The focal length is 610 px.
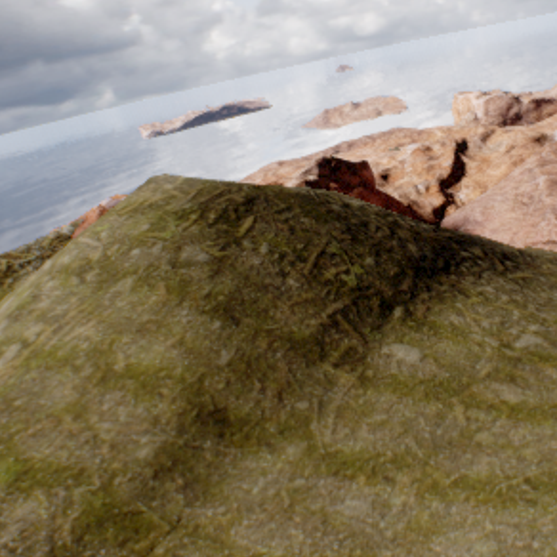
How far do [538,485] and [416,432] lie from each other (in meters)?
3.37

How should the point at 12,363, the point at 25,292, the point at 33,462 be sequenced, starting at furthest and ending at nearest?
the point at 25,292 → the point at 12,363 → the point at 33,462

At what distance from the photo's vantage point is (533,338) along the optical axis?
18.5m

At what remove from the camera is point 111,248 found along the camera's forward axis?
2243 centimetres

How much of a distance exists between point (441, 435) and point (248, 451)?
4480mm

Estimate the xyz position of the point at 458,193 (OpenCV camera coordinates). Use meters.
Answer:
(17.41, -8.05, 56.53)

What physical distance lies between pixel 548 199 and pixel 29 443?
35.9 m

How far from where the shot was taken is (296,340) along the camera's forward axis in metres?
18.2

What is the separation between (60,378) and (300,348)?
20.5ft

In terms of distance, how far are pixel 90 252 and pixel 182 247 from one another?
3.57 meters

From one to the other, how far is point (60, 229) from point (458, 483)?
128 ft

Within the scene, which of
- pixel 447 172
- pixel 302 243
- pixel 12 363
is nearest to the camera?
pixel 12 363

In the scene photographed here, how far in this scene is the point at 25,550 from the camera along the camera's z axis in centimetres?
1377

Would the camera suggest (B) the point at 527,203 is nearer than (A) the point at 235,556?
No

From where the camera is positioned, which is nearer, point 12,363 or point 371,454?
point 371,454

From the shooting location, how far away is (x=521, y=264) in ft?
84.4

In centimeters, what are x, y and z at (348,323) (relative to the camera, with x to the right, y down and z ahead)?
(221, 130, 1895)

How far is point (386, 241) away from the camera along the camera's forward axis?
23.1m

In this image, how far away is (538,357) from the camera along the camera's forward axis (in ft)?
56.9

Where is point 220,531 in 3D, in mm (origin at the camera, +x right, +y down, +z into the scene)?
(-950, 4829, 13601)

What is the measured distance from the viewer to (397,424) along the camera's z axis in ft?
50.3

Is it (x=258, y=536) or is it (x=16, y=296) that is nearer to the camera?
(x=258, y=536)

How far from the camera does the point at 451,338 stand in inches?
720
